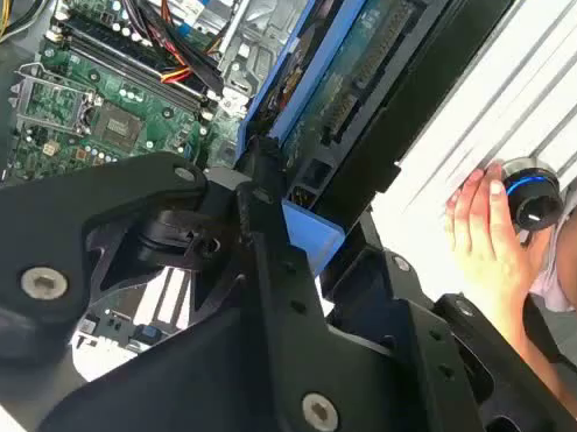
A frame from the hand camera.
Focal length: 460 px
A straight line from the surface at x=366, y=40 to the surface at x=409, y=356 would be 74 mm long.
A straight line from the surface at x=481, y=290 to the surface at x=181, y=312 would be 334 mm long.
A straight line from the surface at x=557, y=13 to the surface at x=346, y=324 would be 429 mm long.
